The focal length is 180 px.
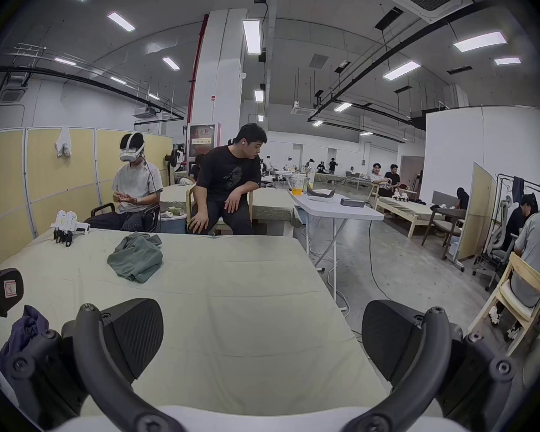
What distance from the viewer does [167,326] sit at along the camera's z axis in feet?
1.237

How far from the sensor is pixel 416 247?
2.098 m

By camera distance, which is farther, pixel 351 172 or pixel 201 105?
pixel 351 172

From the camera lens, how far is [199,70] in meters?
3.017

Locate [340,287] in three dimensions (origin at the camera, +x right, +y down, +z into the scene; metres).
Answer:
(0.590, 0.592, 1.330)

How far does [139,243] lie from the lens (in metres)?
0.656

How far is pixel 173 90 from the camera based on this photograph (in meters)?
6.794

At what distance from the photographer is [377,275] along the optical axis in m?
1.497

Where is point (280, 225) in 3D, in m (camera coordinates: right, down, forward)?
(0.109, 0.097, 1.877)

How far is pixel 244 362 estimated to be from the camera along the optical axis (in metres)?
0.322

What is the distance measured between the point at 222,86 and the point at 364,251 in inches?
166.03

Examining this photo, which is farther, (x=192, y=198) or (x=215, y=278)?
(x=192, y=198)

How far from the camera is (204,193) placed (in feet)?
4.066

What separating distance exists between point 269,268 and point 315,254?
134.4 centimetres

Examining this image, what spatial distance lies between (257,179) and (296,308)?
110.5cm

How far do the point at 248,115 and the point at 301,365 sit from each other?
389.52 inches

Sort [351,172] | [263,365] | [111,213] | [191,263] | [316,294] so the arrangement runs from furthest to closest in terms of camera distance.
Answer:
1. [351,172]
2. [111,213]
3. [191,263]
4. [316,294]
5. [263,365]

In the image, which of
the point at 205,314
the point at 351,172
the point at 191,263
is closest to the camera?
the point at 205,314

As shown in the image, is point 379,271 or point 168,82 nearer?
point 379,271

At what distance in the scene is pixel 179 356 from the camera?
0.301 m

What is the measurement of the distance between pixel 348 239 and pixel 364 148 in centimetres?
861.6

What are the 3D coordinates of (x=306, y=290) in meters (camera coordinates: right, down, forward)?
(0.132, 0.267, 0.599)

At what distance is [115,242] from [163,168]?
8.477 ft
